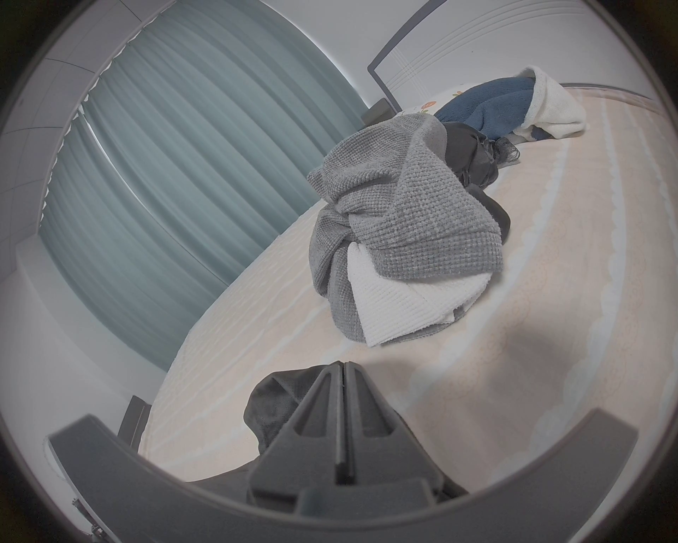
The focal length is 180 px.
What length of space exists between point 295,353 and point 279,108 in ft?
4.688

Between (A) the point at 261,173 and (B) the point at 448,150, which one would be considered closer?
(B) the point at 448,150

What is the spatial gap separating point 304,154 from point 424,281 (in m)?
1.315

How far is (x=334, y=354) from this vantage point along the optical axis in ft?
0.538

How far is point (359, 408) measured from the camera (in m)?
0.059

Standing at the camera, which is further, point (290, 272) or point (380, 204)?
point (290, 272)

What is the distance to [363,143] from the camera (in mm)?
157

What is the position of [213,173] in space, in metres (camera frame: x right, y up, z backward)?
(-0.847, 0.661, -0.996)

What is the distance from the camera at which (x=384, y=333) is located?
0.394ft

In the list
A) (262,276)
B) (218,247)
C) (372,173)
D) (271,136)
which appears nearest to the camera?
(372,173)

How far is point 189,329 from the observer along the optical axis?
1.388 meters

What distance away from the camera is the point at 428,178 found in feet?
0.307

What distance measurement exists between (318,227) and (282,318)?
0.518 ft

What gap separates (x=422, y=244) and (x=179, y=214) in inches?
61.45

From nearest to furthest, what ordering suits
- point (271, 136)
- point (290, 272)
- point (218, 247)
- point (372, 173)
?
1. point (372, 173)
2. point (290, 272)
3. point (271, 136)
4. point (218, 247)

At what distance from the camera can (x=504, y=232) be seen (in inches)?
4.68

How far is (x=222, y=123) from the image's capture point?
87.2 centimetres

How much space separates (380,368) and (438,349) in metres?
0.045

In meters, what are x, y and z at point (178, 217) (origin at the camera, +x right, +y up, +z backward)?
(-1.157, 0.394, -1.031)

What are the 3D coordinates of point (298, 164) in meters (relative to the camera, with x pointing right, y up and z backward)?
(-0.269, 0.728, -1.129)

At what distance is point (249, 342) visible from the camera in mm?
298

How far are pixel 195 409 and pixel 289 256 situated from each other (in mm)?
439

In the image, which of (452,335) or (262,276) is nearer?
(452,335)
